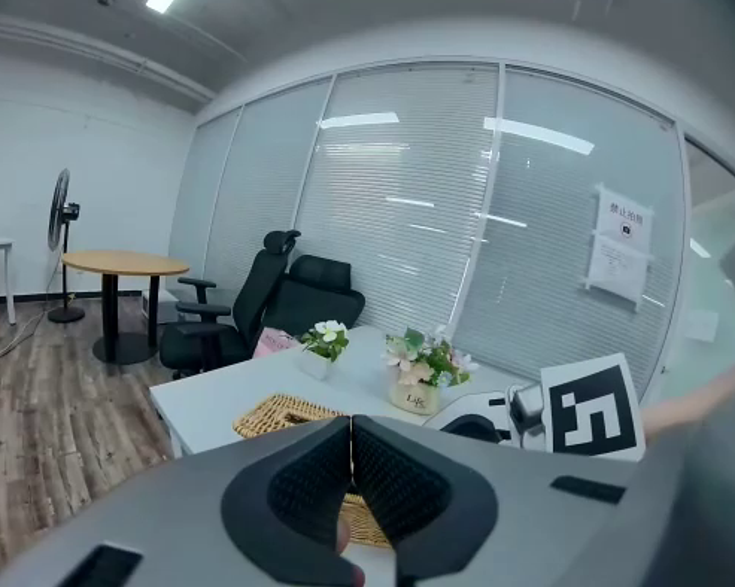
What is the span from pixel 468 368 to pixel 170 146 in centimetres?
377.5

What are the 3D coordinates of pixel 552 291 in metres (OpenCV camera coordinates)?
(0.839, -0.022, 0.879)

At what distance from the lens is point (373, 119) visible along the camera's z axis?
1225mm

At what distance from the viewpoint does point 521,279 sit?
93.7 centimetres

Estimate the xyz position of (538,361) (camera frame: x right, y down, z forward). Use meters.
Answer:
(0.800, 0.300, 0.890)

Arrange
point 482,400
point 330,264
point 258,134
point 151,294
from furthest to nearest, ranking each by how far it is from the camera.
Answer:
1. point 258,134
2. point 151,294
3. point 330,264
4. point 482,400

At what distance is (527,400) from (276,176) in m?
1.87

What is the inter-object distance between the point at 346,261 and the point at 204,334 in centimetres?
81.7

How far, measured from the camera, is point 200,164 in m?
2.05

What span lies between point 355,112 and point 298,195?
677 mm

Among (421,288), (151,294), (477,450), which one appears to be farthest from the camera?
(151,294)

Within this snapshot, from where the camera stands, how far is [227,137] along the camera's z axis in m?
1.85

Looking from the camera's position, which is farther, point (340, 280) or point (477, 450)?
point (340, 280)

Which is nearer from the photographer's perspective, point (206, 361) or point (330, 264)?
point (206, 361)

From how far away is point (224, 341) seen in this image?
1.09m

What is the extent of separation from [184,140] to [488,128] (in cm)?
344.3

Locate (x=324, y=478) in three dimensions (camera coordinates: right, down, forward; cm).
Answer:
(-1.7, 7.6, 7.4)

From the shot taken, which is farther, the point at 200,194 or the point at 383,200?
the point at 200,194

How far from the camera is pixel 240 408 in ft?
1.11

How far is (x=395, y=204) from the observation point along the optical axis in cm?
116.9

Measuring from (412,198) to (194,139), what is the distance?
3128 millimetres

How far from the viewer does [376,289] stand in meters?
1.20

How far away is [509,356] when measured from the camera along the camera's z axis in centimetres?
94.7
